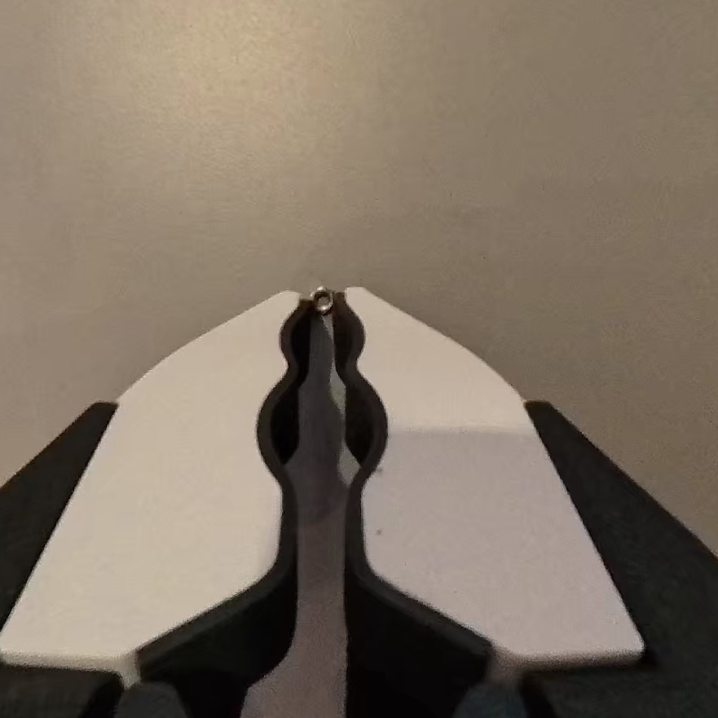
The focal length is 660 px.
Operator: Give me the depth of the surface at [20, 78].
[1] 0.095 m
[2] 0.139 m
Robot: [2]
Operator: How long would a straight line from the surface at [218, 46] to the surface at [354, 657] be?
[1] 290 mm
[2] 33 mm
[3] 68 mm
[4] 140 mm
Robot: [4]
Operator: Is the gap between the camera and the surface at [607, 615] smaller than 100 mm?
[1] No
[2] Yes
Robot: [2]
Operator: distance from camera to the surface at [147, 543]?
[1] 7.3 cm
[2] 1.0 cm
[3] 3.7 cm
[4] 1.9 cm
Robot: [1]
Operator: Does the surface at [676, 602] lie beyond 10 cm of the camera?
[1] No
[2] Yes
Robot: [1]
